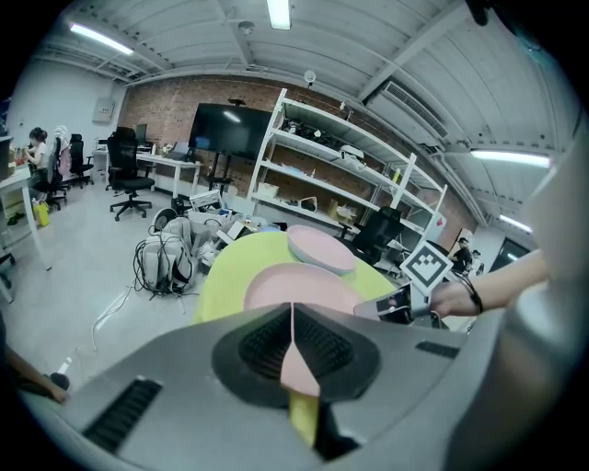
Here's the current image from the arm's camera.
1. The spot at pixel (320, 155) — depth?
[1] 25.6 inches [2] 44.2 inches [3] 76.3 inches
3
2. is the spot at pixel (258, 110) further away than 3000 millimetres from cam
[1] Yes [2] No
2
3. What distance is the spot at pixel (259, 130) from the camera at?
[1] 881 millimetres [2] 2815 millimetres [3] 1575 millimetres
3
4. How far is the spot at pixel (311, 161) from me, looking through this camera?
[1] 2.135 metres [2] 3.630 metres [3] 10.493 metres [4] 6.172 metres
1
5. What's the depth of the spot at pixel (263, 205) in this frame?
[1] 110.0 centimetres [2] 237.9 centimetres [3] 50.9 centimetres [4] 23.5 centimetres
2
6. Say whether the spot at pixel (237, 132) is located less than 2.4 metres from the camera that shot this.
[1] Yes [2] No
1
